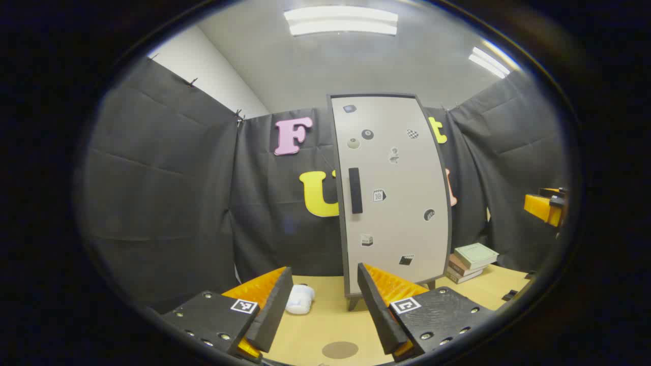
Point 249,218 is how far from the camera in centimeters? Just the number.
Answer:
101.5
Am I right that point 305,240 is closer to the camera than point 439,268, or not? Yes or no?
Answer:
no
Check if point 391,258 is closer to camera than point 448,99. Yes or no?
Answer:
yes
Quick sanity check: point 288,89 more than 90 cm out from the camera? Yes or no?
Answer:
yes
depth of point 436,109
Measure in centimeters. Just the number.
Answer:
118.2
